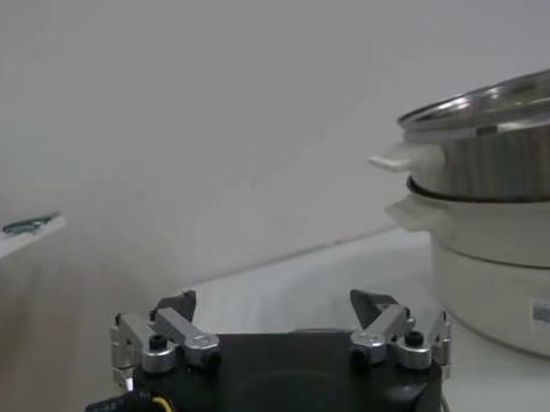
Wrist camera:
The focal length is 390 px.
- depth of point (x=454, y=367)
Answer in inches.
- 13.8 in
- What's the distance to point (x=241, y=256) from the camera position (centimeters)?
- 73.3 cm
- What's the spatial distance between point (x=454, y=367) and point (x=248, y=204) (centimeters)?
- 44.3 cm
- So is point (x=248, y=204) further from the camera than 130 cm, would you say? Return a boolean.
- False
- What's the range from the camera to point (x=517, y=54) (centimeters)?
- 67.4 cm
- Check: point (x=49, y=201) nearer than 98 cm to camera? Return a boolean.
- True
